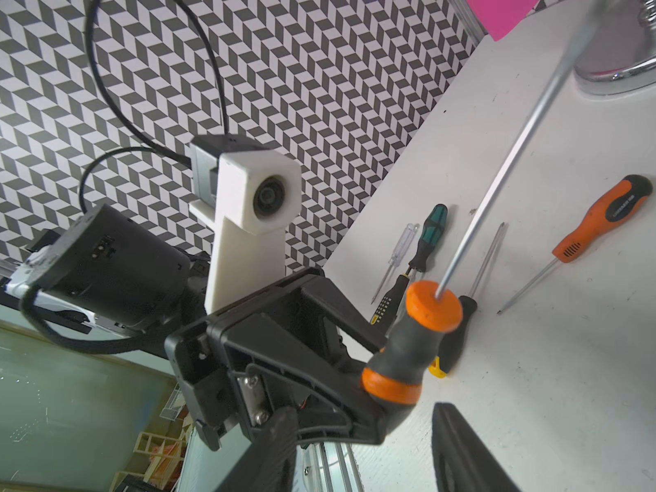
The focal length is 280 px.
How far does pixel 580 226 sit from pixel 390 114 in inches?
19.21

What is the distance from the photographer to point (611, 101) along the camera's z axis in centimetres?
27.8

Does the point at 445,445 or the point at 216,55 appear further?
the point at 216,55

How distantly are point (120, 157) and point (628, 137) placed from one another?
0.723 m

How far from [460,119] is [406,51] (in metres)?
0.227

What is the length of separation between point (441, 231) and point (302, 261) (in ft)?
1.288

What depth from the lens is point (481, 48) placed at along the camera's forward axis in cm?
55.9

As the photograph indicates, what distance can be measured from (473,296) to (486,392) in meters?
0.090

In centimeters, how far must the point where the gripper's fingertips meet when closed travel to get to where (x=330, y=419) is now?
3.8

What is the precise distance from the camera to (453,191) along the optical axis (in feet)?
1.303

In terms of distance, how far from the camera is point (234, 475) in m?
0.061

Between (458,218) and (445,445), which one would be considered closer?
(445,445)

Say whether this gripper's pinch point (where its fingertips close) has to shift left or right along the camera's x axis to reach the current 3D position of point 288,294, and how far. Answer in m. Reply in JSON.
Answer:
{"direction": "left", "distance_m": 0.032}

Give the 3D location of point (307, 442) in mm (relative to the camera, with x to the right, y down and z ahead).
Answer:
(-10, 90, 133)

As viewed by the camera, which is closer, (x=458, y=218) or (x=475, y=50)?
(x=458, y=218)

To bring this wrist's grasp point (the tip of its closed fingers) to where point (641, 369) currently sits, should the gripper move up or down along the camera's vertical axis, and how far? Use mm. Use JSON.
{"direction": "down", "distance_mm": 20}

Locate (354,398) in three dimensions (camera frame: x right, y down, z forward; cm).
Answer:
(1.1, 5.9, 11.1)

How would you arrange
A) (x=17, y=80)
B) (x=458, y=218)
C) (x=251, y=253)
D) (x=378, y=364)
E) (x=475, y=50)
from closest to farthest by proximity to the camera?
(x=378, y=364) → (x=251, y=253) → (x=458, y=218) → (x=17, y=80) → (x=475, y=50)

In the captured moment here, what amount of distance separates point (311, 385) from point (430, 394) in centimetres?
20.4

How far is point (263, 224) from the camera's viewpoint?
5.27 inches

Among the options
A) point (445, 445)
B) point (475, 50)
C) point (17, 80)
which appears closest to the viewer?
point (445, 445)

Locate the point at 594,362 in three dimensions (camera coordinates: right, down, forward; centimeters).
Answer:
(19.0, 7.7, 18.3)

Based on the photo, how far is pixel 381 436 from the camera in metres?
0.107

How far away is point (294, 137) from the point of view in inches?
23.45

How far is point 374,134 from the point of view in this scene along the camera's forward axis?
2.084ft

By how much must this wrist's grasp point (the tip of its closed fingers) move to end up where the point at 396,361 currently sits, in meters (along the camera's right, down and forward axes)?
(0.016, -0.013, 0.009)

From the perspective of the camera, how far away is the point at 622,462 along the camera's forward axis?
0.495ft
